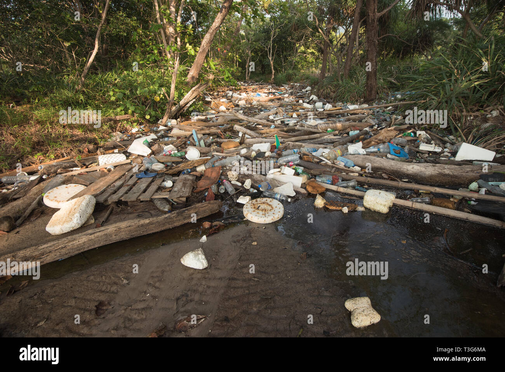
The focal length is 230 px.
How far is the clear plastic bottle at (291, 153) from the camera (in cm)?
446.9
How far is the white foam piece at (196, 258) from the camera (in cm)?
229.5
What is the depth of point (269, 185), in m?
3.65
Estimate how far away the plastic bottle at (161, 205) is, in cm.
318.0
